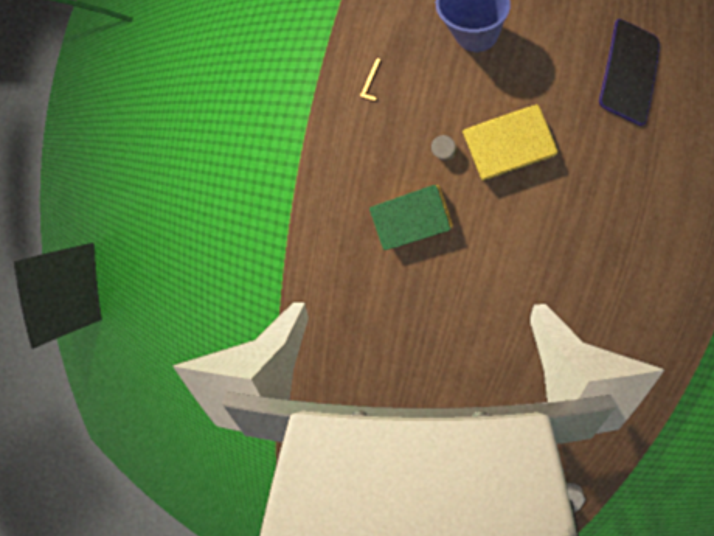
**Out of the surface at [98, 174] and the cup at [474, 10], which is closer in?**
The cup at [474, 10].

**How much distance lies between the phone at [630, 72] and the hex key at [368, 83], point to point?**
0.349m.

**What is the distance between the camera and the hex key at [368, 83]?**
0.399m.

**For this photo, is the surface at [258, 257] or the phone at [630, 72] closer to the camera?**
The phone at [630, 72].

